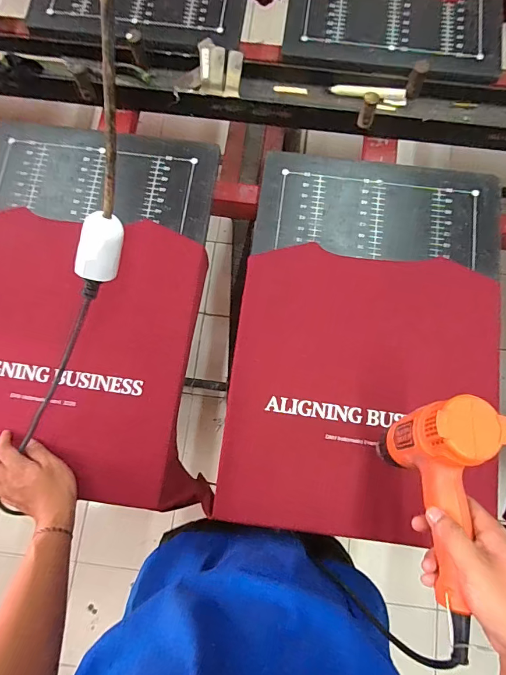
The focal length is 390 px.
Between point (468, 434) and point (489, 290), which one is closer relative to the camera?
point (468, 434)

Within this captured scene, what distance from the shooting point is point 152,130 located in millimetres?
788

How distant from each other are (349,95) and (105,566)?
1.55 meters

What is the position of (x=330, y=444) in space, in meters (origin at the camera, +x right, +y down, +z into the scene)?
(0.115, 0.160, 0.567)

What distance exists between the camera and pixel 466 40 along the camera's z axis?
0.74 meters

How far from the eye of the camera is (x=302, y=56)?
743mm

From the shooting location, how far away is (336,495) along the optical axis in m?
0.56

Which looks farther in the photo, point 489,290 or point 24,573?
point 489,290

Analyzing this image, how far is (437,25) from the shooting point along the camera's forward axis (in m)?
0.75

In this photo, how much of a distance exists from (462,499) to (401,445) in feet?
0.27

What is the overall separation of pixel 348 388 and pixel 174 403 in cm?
26.3

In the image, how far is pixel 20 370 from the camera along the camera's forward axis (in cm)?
61.1

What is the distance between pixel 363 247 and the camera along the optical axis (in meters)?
0.64

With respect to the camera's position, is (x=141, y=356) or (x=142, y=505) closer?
(x=142, y=505)

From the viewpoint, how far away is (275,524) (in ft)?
1.82

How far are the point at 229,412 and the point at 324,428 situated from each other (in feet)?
0.47

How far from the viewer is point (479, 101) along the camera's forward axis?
71.3 cm

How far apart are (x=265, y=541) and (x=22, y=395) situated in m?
0.43

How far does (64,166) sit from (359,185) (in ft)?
1.66

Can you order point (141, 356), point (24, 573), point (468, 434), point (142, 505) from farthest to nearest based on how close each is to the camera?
point (141, 356)
point (142, 505)
point (24, 573)
point (468, 434)

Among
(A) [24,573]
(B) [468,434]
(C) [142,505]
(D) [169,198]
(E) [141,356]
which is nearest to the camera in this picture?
(B) [468,434]

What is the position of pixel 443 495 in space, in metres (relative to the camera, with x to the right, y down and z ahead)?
(0.183, 0.152, 0.361)

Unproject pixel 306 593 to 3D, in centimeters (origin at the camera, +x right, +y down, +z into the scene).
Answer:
(5.9, 28.0, 41.1)
